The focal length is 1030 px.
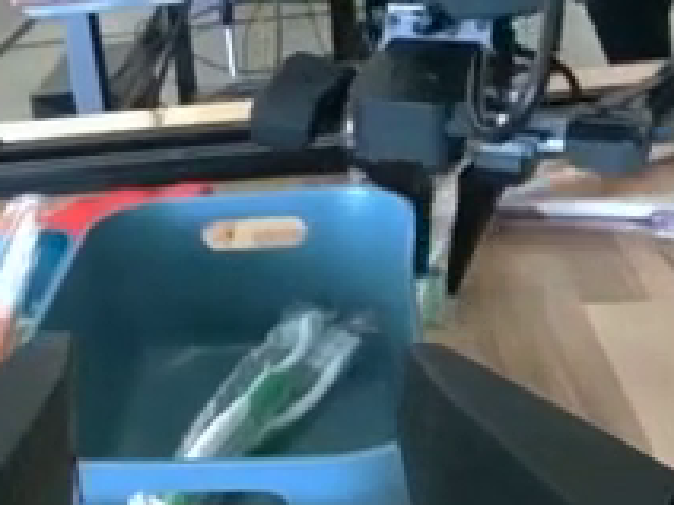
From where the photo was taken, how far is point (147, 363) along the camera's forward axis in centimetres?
47.8

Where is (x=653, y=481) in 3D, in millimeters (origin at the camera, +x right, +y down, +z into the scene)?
(22, 16, 79)

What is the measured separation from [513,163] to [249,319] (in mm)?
143

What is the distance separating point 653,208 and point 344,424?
0.846ft

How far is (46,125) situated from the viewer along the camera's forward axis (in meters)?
0.818

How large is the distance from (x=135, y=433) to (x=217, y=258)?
0.098 m

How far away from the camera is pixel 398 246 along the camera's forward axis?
0.473 m

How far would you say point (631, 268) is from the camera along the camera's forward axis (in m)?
0.551

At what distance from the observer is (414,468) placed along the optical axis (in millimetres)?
104

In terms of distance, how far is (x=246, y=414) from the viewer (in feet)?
1.390

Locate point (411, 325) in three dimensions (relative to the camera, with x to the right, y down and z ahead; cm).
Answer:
(2.9, 3.0, 44.6)

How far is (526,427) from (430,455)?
14 millimetres

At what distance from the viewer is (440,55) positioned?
18.19 inches

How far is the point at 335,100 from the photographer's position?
0.526 metres

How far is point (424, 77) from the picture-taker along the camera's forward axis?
45.0cm

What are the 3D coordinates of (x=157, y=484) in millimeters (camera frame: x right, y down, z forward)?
(-52, 67, 295)

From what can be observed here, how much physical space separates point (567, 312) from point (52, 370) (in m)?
0.443
